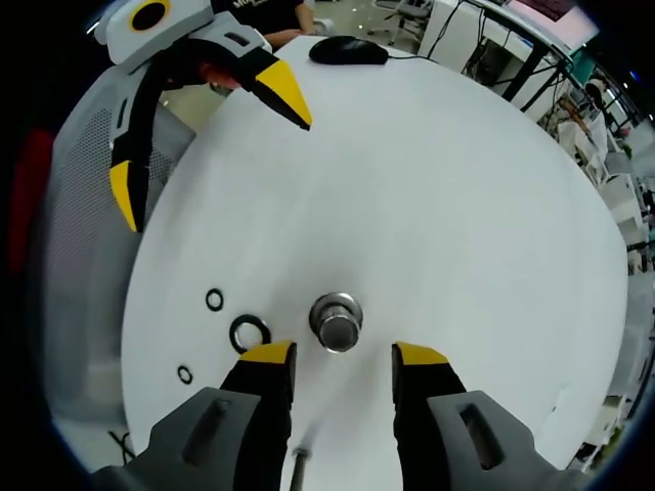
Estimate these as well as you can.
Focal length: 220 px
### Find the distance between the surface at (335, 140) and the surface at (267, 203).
About 0.086 meters

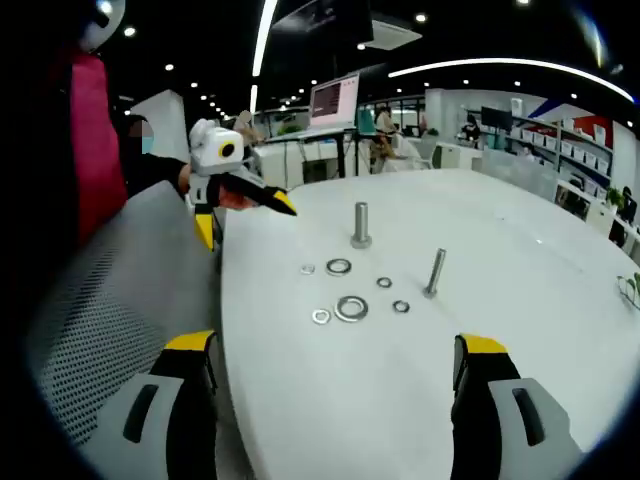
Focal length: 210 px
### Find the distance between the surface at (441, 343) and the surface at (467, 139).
About 4.758 meters

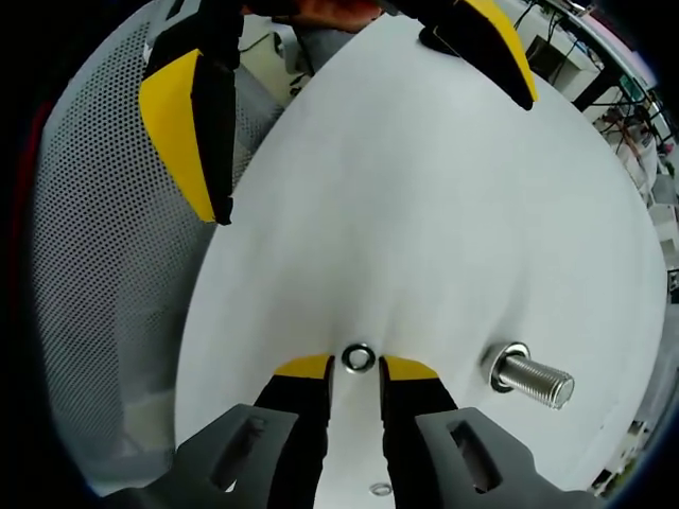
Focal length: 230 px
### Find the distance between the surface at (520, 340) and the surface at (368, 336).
About 0.113 meters

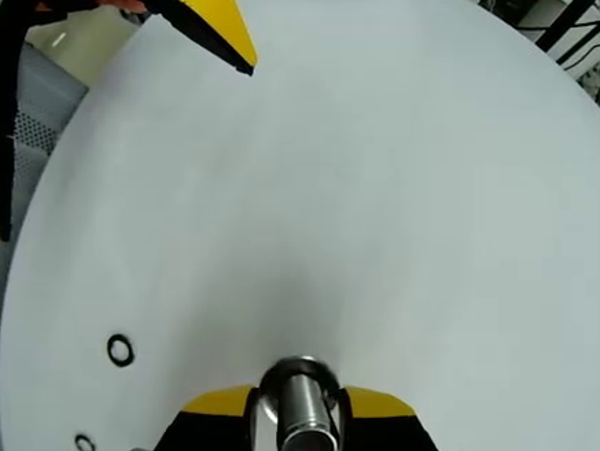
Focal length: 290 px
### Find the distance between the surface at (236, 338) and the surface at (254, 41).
About 0.191 meters

